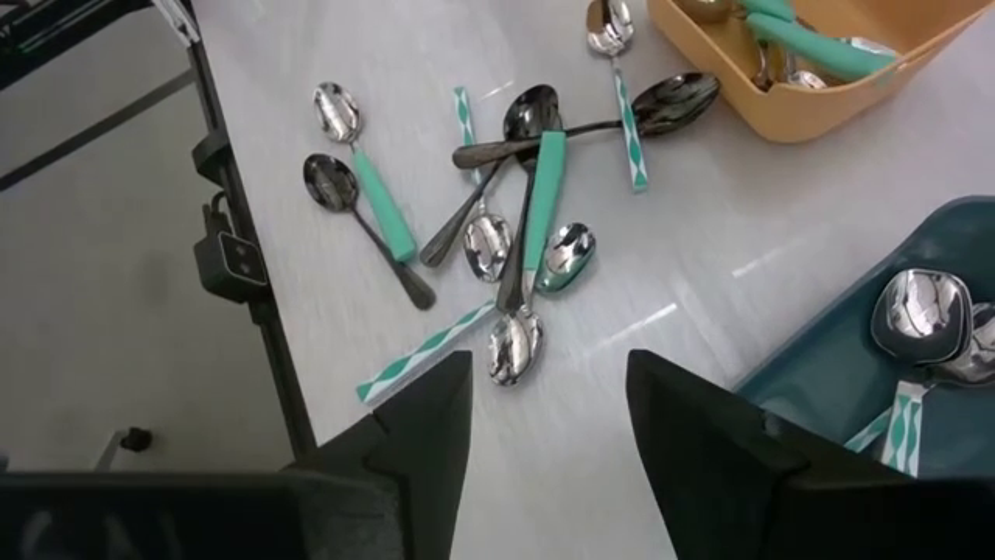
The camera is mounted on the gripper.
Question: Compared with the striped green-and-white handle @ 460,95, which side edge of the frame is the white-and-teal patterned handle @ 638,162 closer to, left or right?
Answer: right

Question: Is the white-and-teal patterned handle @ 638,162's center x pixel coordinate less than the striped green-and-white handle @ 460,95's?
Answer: no

